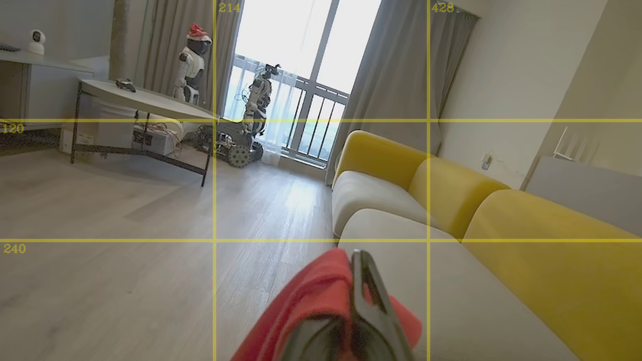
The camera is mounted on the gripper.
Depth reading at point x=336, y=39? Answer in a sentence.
It's roughly 3.91 m from the lens.
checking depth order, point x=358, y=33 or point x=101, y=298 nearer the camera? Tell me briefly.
Point x=101, y=298, by the look of it.
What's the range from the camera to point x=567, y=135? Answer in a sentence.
Point x=567, y=135 sits about 1.87 m away.
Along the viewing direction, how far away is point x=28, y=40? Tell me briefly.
Somewhere near 2.25 m.
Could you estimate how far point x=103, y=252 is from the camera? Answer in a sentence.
That's 1.30 m.
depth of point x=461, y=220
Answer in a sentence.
Point x=461, y=220 sits about 1.81 m away.
